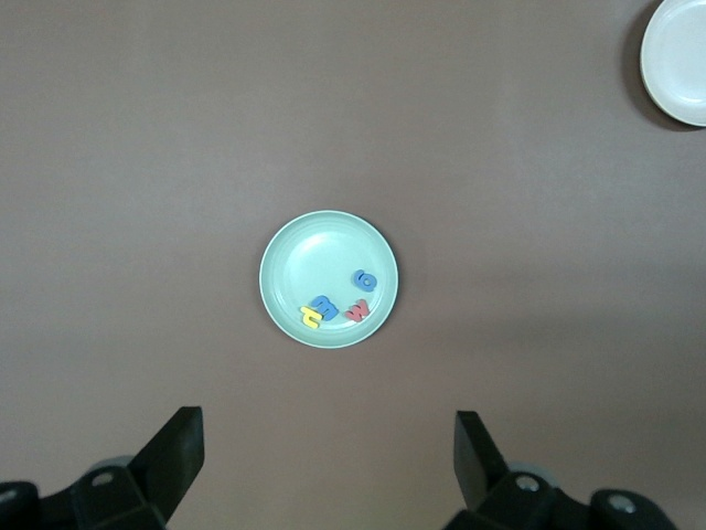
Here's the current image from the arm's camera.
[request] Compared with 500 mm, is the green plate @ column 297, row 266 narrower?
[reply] Yes.
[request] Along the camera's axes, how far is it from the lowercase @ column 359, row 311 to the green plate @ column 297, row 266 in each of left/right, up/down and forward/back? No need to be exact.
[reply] Left: 91 mm, up: 67 mm, forward: 2 mm.
